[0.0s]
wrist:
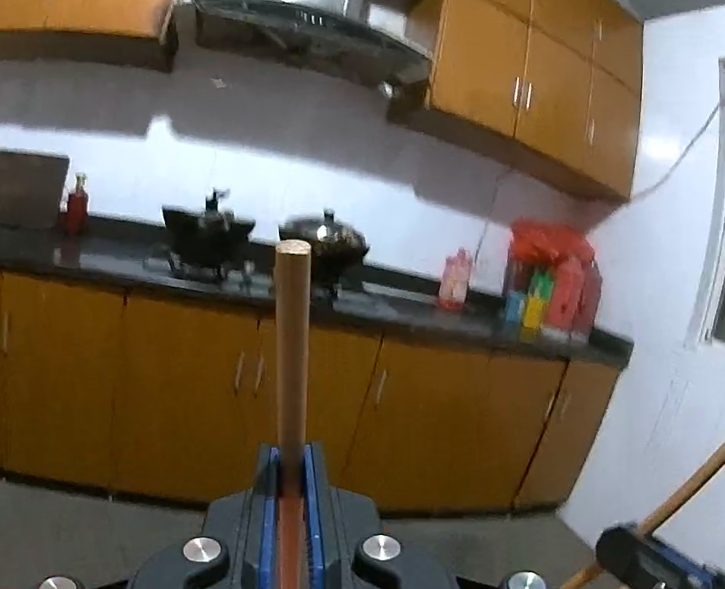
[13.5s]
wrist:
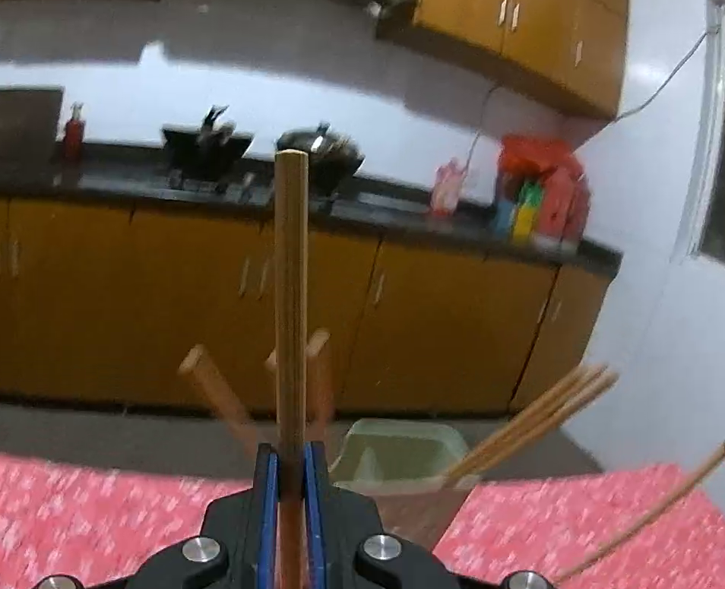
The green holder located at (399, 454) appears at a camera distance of 0.35 m.
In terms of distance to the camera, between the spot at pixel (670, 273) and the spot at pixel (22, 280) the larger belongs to the spot at pixel (670, 273).
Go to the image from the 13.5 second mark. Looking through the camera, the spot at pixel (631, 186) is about 1.88 m away.
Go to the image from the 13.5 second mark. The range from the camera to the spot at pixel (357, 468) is 0.35 m.
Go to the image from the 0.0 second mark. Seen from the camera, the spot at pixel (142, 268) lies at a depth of 1.27 m.
